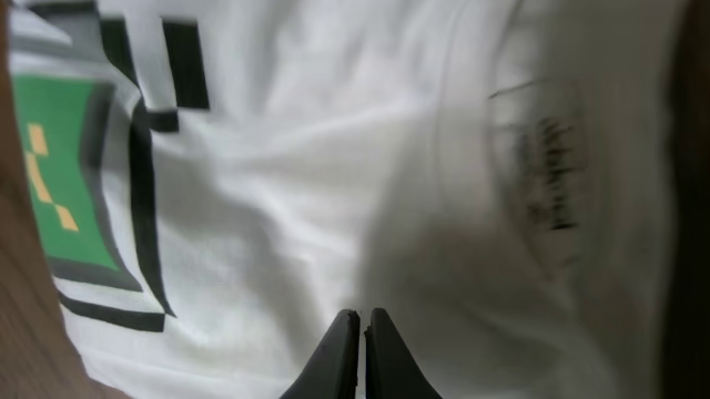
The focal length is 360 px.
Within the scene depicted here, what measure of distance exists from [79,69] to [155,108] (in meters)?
0.04

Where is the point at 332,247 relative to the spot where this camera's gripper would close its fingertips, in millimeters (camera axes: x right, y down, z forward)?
(-10, -14, 57)

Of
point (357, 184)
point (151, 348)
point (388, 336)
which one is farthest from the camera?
point (151, 348)

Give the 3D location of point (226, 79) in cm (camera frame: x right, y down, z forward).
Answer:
(-5.6, -5.2, 15.3)

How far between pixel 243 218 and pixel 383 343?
103mm

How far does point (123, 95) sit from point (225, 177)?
0.06m

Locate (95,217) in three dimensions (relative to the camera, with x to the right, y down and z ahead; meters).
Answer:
(-0.123, 0.008, 0.167)

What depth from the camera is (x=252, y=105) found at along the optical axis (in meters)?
0.15

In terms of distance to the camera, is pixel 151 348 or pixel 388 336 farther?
pixel 151 348

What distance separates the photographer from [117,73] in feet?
0.53

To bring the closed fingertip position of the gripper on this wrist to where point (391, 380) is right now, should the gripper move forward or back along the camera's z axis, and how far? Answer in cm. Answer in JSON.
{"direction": "back", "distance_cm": 3.6}

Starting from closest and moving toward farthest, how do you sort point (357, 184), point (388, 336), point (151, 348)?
point (388, 336)
point (357, 184)
point (151, 348)

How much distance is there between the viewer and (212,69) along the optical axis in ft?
0.50

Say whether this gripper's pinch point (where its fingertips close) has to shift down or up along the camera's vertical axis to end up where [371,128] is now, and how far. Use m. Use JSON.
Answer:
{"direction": "up", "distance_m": 0.063}

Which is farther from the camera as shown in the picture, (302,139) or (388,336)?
(302,139)

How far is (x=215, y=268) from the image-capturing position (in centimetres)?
16.1

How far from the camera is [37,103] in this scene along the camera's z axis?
16.4 cm

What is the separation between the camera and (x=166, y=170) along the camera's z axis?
0.530 ft

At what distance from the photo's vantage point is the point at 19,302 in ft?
0.56

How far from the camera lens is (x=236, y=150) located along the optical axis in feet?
0.51

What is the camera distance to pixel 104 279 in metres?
0.17

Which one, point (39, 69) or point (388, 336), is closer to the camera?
point (388, 336)

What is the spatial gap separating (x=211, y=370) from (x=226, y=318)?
0.089 ft

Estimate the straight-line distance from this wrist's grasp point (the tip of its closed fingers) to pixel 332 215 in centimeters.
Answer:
6.3

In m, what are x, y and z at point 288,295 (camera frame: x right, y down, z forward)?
(-0.030, 0.041, 0.156)

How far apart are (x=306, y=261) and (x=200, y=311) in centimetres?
5.7

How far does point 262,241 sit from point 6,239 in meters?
0.13
